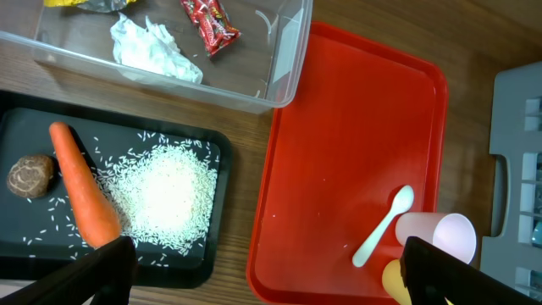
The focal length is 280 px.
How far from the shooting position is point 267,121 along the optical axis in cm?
39.3

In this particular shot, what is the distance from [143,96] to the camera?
0.35 meters

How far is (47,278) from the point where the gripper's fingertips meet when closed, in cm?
6.1

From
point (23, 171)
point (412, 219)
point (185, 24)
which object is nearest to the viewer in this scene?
point (23, 171)

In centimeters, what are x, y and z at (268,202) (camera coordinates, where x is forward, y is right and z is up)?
(38.4, -0.5, -6.8)

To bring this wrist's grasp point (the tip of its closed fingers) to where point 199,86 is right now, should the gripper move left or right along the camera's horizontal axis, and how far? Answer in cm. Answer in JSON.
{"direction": "left", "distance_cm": 7.2}

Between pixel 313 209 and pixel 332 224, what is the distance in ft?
0.13

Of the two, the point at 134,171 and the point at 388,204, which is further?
the point at 388,204

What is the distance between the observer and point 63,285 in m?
0.06

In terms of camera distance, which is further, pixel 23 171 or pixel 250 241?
pixel 250 241

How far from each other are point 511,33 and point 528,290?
0.48m

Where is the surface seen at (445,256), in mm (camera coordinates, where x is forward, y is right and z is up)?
(76, 49, -29)

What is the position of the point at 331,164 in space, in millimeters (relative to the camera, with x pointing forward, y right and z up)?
(416, 91, -17)

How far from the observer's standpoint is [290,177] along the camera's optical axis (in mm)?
395

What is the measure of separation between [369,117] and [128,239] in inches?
16.30

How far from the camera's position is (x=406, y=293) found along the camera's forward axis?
0.37 m

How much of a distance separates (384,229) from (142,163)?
1.188ft

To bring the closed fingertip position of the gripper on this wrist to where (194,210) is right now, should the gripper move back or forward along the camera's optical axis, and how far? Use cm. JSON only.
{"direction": "forward", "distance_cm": 25.7}

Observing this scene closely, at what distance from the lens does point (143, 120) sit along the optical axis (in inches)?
13.23

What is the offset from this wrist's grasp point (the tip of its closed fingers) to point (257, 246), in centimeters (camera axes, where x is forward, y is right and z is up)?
(27.9, -1.8, -9.3)

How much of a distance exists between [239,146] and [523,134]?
484 millimetres

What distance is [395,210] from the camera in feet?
1.42

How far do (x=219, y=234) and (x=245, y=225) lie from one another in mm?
35

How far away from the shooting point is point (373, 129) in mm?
441

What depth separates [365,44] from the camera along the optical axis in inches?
17.35

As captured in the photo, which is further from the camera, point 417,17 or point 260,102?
point 417,17

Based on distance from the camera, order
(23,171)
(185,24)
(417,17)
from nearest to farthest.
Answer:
(23,171) < (185,24) < (417,17)
